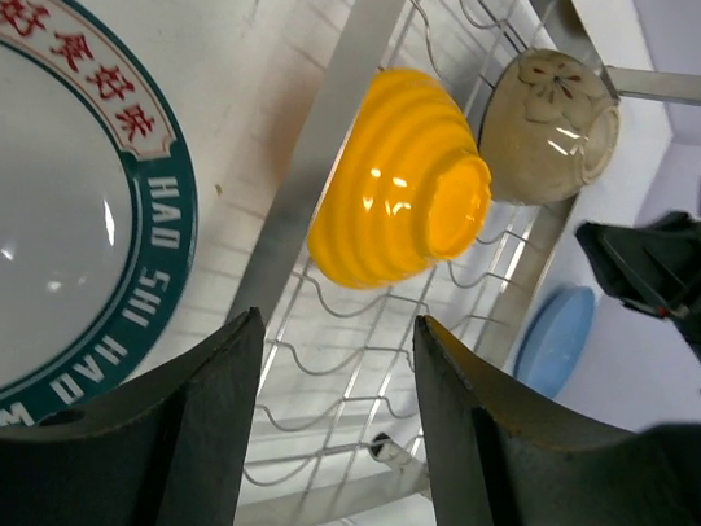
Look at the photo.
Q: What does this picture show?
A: It shows a robot gripper's view of a wire dish rack holding a yellow bowl and a beige piece of pottery, with a green-rimmed white plate beside it.
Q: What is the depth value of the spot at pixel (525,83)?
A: Its depth is about 32.4 centimetres.
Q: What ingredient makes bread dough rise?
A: Yeast, usually.
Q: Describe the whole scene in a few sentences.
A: A metal wire dish rack stands on a pale surface, holding a shiny yellow ridged bowl and a beige piece of pottery with a flower design. To the left is a white plate with a dark green rim carrying white lettering and red Chinese characters, and a light blue round object is off to the right. Black gripper fingers reach in from the bottom of the view.
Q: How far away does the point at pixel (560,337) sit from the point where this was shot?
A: Approximately 74.3 centimetres.
